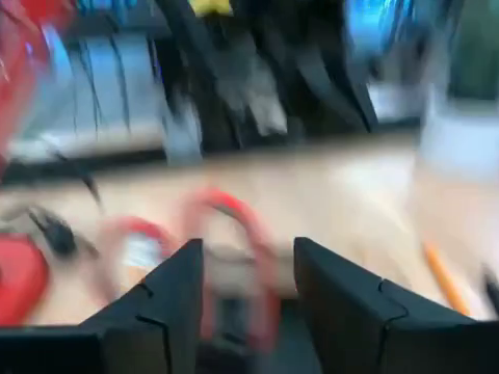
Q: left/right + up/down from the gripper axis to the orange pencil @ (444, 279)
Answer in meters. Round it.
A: right by 0.18 / down by 0.11
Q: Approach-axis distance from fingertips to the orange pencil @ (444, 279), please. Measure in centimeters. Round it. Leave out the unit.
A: 14
